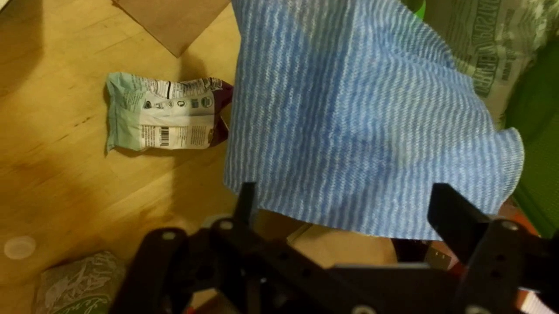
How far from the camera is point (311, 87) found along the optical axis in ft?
0.67

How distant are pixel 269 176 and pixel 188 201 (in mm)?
268

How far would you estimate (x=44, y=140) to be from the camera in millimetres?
330

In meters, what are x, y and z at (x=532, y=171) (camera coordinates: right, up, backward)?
(0.257, -0.014, -0.330)

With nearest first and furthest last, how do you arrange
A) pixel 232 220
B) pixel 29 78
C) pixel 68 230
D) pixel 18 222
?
pixel 232 220 < pixel 29 78 < pixel 18 222 < pixel 68 230

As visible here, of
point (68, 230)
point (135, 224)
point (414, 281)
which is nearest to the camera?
point (414, 281)

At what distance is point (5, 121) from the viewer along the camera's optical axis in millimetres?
307

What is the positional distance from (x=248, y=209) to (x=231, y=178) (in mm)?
110

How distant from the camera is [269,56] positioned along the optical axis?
20.7cm

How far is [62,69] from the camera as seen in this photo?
30.9 centimetres

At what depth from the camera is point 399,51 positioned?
0.21m

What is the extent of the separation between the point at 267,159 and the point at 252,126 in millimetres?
25

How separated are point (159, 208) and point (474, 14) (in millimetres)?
418

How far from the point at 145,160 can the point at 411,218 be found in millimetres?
314

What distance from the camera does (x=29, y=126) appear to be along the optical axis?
31.7 cm

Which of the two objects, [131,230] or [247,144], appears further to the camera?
[131,230]

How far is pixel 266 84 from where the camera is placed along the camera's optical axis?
0.691ft

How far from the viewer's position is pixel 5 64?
0.29m

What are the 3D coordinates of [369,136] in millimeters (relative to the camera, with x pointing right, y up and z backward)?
(55, 14, -201)

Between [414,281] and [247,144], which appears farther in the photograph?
[247,144]

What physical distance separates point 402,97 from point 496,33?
0.499 feet

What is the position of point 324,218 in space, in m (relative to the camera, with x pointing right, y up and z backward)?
(0.028, -0.040, -0.213)

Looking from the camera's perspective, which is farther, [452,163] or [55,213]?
[55,213]
